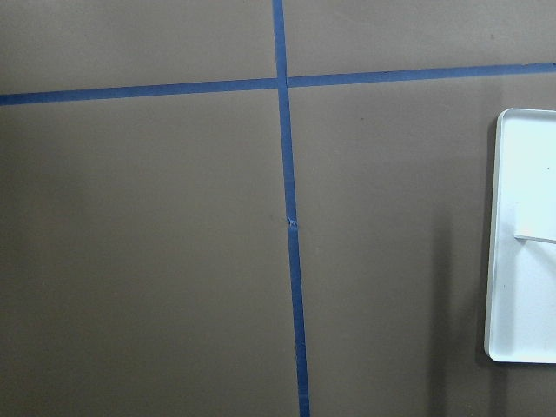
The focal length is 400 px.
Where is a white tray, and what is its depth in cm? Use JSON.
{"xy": [519, 326], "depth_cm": 38.9}
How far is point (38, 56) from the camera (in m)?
0.376
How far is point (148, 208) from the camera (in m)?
0.380
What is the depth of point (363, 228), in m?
0.386
